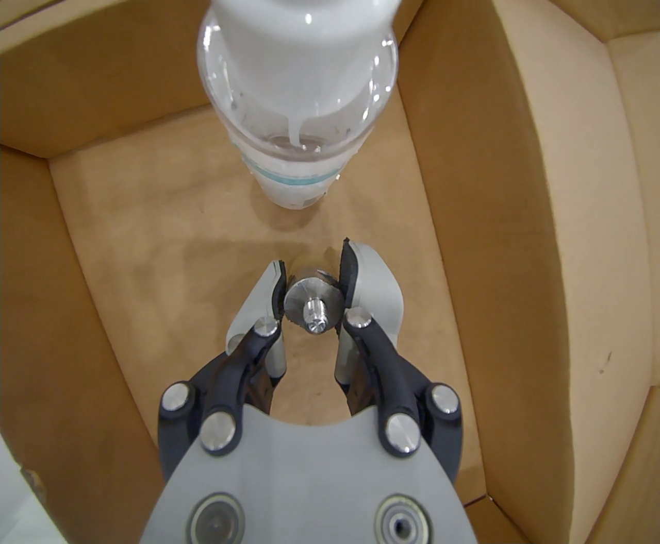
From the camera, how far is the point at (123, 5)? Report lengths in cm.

It's roughly 6.9 centimetres from the lens.

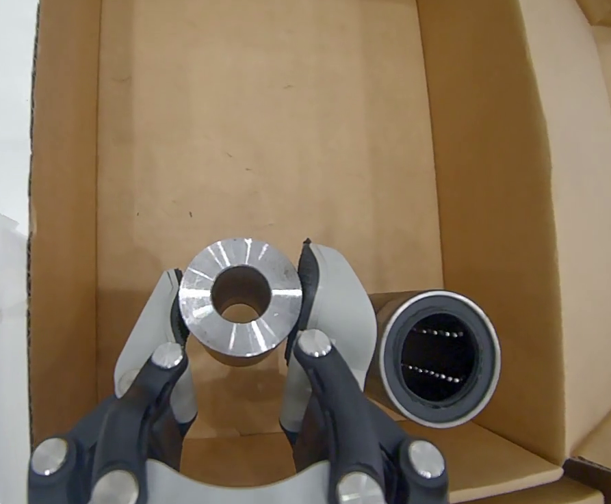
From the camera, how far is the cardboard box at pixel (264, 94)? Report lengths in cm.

It's roughly 19.5 centimetres from the lens.

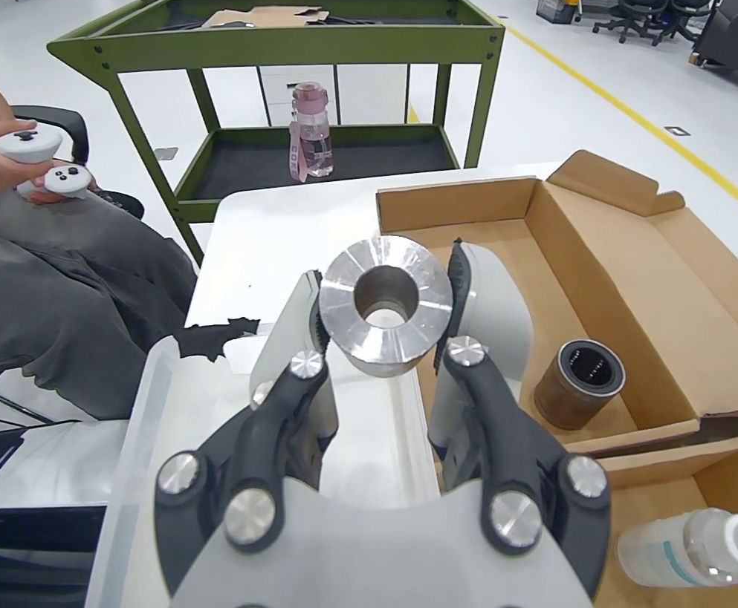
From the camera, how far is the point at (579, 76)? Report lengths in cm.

It's roughly 232.3 centimetres from the lens.

